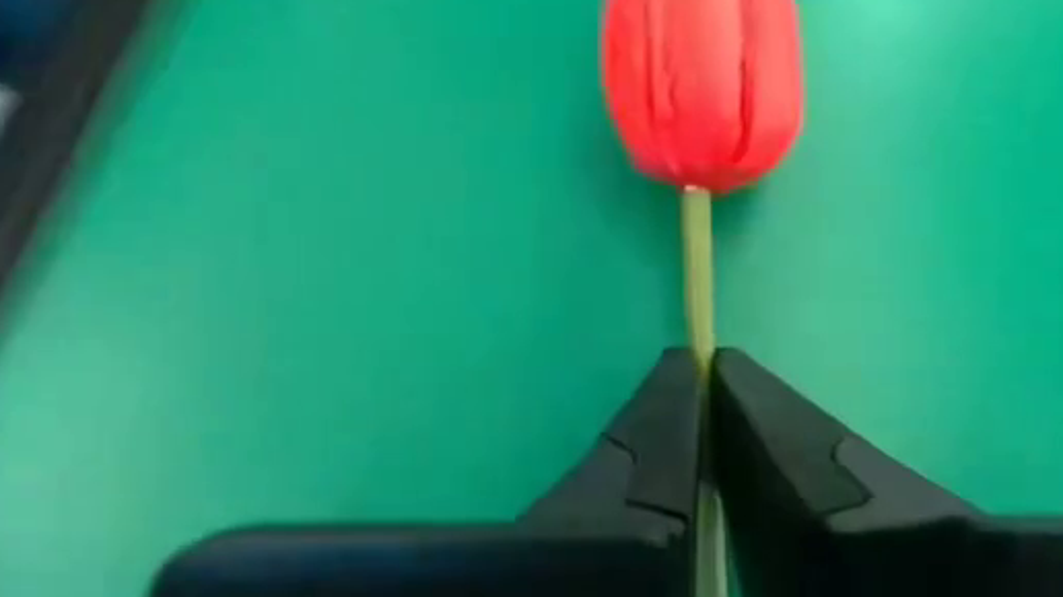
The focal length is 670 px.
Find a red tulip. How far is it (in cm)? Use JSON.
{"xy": [701, 25], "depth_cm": 9.8}
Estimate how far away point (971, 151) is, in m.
0.130
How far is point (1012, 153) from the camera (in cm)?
13.0
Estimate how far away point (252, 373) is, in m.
0.114
